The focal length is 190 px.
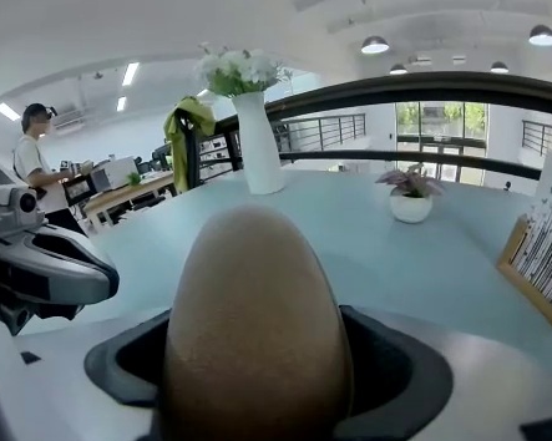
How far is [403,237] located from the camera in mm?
228

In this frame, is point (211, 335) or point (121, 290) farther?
point (121, 290)

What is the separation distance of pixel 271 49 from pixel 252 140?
3801 millimetres

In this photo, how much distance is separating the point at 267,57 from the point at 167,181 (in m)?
1.351

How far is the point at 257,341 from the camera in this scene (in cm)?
7.0

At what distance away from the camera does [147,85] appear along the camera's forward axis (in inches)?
130.04

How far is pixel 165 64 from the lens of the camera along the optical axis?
9.328 ft

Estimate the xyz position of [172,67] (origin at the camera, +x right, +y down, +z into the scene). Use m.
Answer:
(-2.270, -3.422, 3.114)

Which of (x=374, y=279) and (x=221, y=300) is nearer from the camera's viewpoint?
(x=221, y=300)

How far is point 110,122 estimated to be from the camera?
3280mm

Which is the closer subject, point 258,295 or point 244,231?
point 258,295

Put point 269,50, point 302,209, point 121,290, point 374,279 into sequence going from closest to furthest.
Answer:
1. point 374,279
2. point 121,290
3. point 302,209
4. point 269,50

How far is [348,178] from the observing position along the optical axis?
1.517ft

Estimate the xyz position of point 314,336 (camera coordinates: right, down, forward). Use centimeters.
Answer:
(1.8, 5.2, 7.7)

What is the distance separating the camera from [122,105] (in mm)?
3284

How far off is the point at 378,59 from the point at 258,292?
710.9 cm

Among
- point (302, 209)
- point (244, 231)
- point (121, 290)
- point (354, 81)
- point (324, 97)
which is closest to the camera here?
point (244, 231)

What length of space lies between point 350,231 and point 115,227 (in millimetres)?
624

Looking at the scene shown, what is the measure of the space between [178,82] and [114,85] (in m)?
1.588

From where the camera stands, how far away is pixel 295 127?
3978 mm

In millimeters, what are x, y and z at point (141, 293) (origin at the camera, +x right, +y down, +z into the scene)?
(-178, 100, 208)

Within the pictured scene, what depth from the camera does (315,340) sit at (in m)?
0.076
